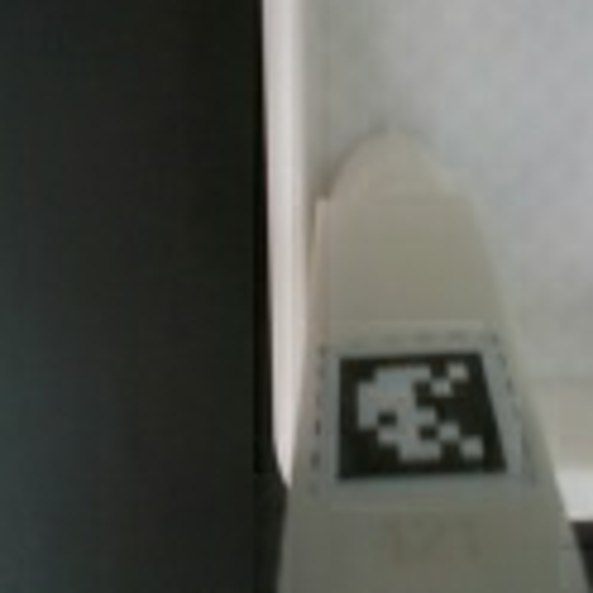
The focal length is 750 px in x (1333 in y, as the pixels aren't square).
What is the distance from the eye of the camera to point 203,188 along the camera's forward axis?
0.577 feet

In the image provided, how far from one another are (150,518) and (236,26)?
0.240 ft

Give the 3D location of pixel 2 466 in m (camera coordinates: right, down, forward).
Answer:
(-0.071, 0.023, 0.193)

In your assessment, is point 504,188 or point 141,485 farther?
point 141,485

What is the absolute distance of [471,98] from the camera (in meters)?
0.166

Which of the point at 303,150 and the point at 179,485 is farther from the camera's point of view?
the point at 179,485

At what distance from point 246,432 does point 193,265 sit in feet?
0.088

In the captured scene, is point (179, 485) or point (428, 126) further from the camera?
point (179, 485)

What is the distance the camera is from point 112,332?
18.4 centimetres

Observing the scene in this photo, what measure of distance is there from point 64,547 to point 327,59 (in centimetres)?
9.6

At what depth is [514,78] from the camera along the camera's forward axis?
165 millimetres

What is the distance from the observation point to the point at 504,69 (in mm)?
165

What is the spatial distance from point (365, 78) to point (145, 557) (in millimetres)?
88

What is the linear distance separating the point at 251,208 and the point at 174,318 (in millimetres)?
24

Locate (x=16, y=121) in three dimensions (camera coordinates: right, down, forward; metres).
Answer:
(-0.062, -0.022, 0.176)

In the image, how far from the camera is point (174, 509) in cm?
19.3

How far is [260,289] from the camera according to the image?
180mm

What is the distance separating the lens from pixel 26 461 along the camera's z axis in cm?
19.2

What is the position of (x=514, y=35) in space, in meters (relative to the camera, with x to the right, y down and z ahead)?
(0.048, -0.033, 0.163)

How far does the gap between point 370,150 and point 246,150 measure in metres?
0.029

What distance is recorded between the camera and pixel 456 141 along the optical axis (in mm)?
169
